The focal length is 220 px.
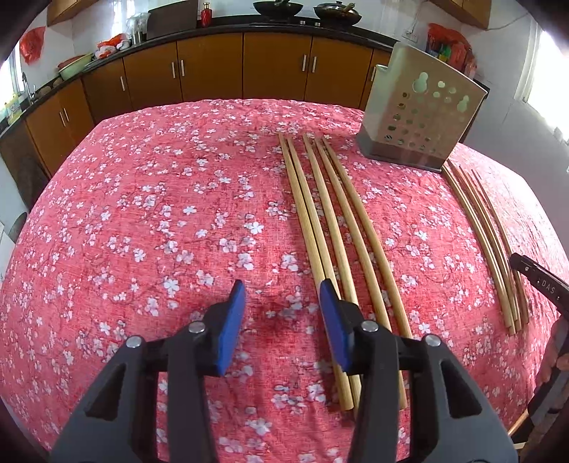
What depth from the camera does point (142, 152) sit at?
21.1cm

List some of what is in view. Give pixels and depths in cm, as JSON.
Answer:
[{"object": "brushed perforated metal holder", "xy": [420, 110], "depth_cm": 17.3}, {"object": "matt woven floral cloth", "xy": [160, 214], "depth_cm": 16.0}]

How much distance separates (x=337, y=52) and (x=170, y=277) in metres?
1.371

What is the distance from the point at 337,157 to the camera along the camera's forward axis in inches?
8.58

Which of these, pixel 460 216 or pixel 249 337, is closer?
pixel 249 337

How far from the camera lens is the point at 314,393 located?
3.82 inches

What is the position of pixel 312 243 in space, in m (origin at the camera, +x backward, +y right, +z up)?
(-0.152, 0.020, -0.007)

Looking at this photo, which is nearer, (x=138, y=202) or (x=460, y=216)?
(x=138, y=202)

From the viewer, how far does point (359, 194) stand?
19.2cm

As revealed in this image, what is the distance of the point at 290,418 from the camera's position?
0.087m

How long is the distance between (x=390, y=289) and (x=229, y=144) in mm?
210

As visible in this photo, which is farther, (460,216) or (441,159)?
(441,159)

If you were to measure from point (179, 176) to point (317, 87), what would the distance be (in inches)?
50.05

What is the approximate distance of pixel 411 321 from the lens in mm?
125

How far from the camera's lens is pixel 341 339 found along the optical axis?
0.246 feet

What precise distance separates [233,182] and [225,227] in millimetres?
50

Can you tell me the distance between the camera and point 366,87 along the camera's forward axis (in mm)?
1093

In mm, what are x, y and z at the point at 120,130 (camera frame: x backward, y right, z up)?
(-247, -261, 163)
